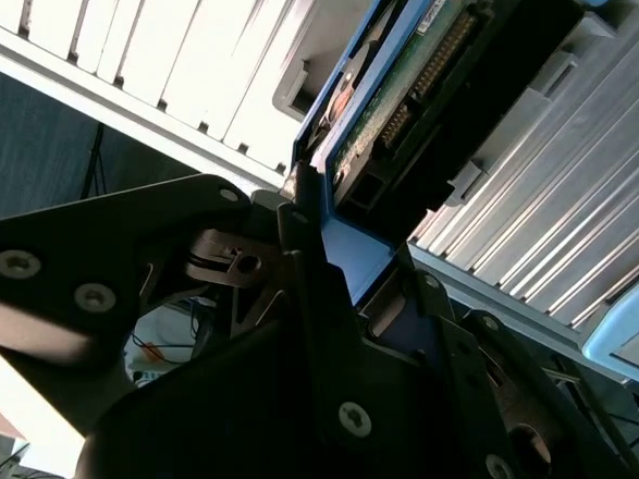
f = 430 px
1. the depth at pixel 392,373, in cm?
About 8.5 cm from the camera.
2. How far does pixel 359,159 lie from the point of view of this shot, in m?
Close to 0.126 m.
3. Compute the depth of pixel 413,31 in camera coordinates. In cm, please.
Around 13.1 cm.
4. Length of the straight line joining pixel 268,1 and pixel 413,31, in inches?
roughly 9.9 in
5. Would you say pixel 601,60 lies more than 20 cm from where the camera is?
yes
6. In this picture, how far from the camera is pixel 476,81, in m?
Roughly 0.105 m.
